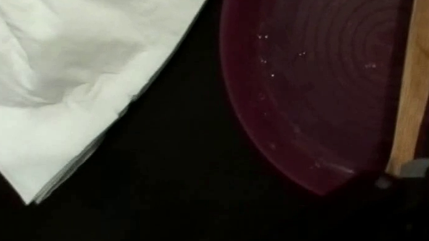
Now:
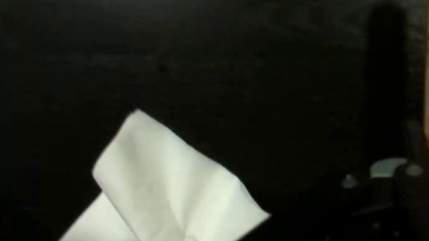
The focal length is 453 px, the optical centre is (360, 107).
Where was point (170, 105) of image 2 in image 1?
out of view
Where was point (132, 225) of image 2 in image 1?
out of view
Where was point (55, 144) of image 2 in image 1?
out of view
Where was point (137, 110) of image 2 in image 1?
out of view
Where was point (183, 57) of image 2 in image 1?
out of view
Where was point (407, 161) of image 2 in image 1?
on the gripper
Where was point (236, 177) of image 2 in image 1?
out of view
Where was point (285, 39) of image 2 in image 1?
out of view
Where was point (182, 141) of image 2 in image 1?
out of view
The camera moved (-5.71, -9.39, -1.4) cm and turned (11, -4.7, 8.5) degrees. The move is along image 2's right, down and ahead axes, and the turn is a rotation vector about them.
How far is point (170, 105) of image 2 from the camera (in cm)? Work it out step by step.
Match in image 1: out of view, so can't triangulate
Estimated depth ≈ 26.9 cm
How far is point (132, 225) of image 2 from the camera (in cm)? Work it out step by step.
Match in image 1: out of view, so can't triangulate
Estimated depth ≈ 25.6 cm
